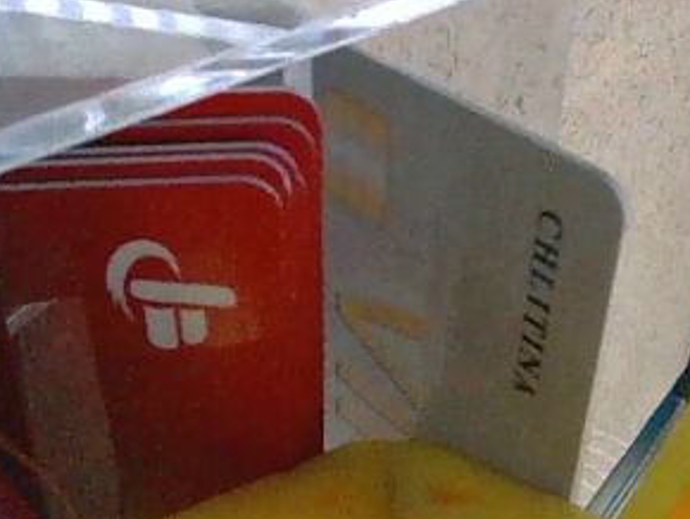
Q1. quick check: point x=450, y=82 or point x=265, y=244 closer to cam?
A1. point x=265, y=244

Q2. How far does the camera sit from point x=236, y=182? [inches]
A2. 2.9 in

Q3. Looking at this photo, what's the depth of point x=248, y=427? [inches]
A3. 3.4 in

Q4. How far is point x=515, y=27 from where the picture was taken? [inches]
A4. 9.0 in

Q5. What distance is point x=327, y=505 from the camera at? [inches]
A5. 3.1 in

